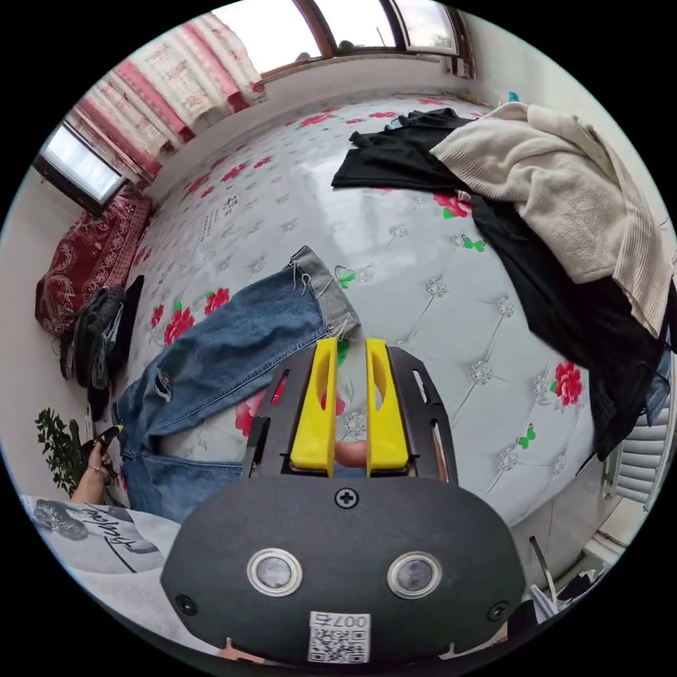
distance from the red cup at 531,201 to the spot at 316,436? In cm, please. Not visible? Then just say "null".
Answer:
null
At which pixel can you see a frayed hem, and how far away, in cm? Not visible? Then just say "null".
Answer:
321,282, 33.4 centimetres
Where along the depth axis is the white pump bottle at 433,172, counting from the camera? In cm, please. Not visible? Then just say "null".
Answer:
null
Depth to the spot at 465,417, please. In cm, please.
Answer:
I'd say 23.4 centimetres.
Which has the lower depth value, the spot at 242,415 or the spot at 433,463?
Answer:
The closer one is the spot at 433,463.
